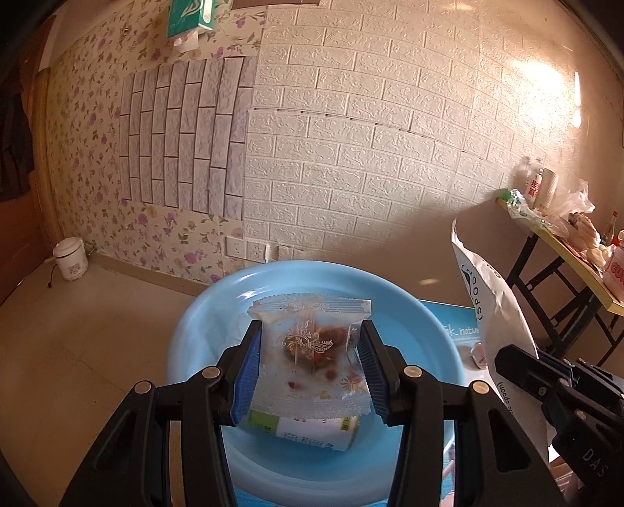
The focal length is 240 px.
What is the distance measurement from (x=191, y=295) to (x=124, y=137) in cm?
84.1

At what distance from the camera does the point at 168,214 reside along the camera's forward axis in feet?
2.864

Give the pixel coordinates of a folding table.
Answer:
(566, 249)

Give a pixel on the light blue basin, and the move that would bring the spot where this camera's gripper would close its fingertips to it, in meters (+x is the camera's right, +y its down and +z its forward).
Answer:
[195, 330], offset (-0.101, 0.023, 0.057)

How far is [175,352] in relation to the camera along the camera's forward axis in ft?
0.501

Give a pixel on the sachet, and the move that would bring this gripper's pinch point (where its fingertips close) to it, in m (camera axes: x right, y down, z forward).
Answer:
(486,305), offset (0.102, -0.011, -0.020)

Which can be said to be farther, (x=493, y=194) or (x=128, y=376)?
(x=128, y=376)

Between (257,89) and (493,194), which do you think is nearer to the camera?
(257,89)

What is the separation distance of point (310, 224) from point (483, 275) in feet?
2.403

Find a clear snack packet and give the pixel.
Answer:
(310, 358)

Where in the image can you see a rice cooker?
(70, 259)

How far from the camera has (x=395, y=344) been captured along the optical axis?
25.4 cm

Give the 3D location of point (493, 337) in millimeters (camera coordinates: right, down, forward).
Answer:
(108, 43, 107)

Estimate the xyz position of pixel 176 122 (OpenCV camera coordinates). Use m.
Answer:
(-0.493, -0.520, 0.659)

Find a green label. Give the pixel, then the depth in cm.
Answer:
[312,430], 16.5 cm

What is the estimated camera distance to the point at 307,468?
161mm

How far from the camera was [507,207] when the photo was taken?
0.575 m

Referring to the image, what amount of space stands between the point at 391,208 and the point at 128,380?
1258 mm

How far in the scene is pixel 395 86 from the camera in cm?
53.7

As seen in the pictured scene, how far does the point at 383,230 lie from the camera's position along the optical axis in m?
0.797

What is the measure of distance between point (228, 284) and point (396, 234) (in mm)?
691

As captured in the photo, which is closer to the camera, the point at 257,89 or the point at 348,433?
the point at 348,433

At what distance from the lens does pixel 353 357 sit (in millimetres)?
112
